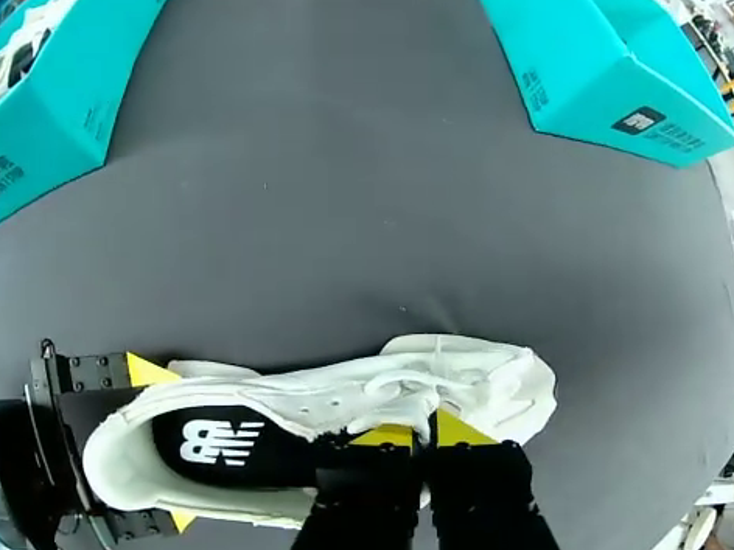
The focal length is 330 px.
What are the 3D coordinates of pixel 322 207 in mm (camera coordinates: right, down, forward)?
(-34, -50, 237)

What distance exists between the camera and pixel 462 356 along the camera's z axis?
6.83 inches

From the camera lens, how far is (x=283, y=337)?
0.22m

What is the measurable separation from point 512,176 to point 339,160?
6.07 inches

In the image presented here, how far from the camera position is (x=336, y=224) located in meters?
0.24

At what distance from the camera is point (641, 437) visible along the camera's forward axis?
0.25 meters

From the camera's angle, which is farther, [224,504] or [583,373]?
[583,373]

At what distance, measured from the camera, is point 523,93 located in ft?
0.92

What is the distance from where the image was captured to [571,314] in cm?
25.6

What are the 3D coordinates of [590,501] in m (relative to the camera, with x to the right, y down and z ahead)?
(0.233, 0.252, 0.231)

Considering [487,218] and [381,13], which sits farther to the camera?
[381,13]

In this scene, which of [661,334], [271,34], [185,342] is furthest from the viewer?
[661,334]

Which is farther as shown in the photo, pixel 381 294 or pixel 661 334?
pixel 661 334

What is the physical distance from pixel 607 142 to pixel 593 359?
0.846ft

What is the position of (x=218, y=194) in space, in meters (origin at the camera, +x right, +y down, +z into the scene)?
(-0.116, -0.061, 0.227)

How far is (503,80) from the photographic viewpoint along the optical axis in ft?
0.94

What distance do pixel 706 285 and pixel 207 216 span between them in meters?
0.67

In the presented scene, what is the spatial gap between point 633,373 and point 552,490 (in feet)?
0.53

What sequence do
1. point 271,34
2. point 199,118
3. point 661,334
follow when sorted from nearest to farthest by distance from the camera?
1. point 199,118
2. point 271,34
3. point 661,334

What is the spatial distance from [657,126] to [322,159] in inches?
14.33

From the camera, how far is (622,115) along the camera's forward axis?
228 millimetres

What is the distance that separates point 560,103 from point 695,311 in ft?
1.25

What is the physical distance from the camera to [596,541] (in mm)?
223
